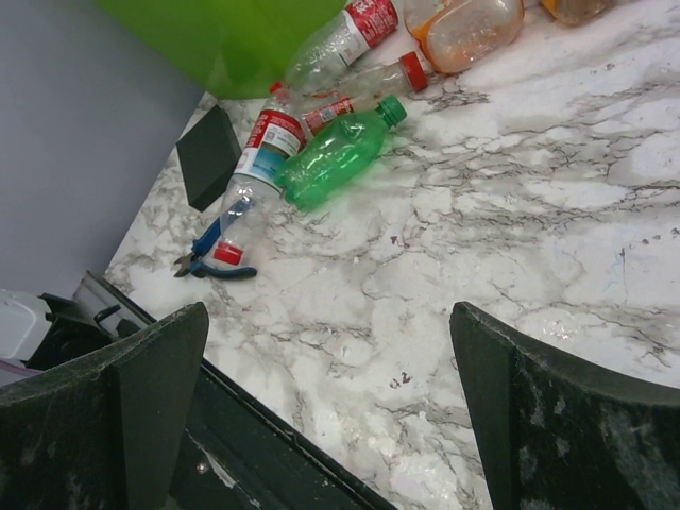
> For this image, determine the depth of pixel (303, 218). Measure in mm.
501 millimetres
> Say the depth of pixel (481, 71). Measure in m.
0.438 metres
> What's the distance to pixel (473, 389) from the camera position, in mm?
123 millimetres
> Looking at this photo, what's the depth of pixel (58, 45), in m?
0.620 metres
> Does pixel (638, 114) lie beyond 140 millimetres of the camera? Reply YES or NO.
YES
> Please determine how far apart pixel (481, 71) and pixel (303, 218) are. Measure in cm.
25.4 centimetres
